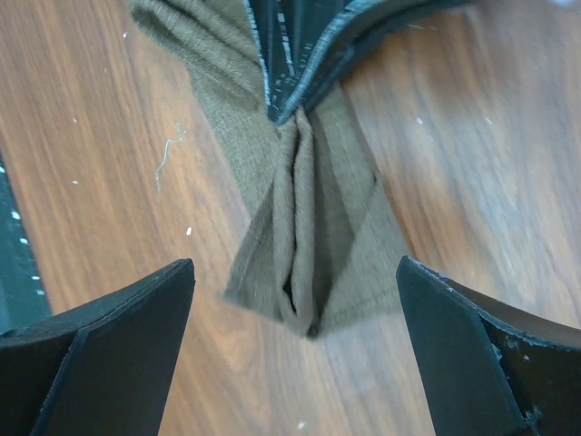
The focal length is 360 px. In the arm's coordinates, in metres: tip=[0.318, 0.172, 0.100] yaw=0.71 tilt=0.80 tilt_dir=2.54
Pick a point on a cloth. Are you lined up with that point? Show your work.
Cloth: pixel (323, 247)
Where the gripper would land if lowered vertically: (328, 238)
Gap right in the picture ≈ -0.003 m
Gap up in the picture ≈ -0.005 m
Picture right, in the arm's axes = (cos(yaw), sin(yaw)) = (cos(0.71), sin(0.71)) = (0.758, 0.652)
Picture up, in the arm's axes = (-sin(yaw), cos(yaw)) = (-0.652, 0.758)
Move = gap right × picture right + gap up × picture up = -0.003 × (0.758, 0.652) + (-0.005) × (-0.652, 0.758) = (0.001, -0.006) m
New position = tip + move = (0.318, 0.172) + (0.001, -0.006) = (0.319, 0.166) m
Length of the move = √(0.001² + (-0.006)²) = 0.006 m
Lined up (within 0.02 m)? 0.006 < 0.02, so yes
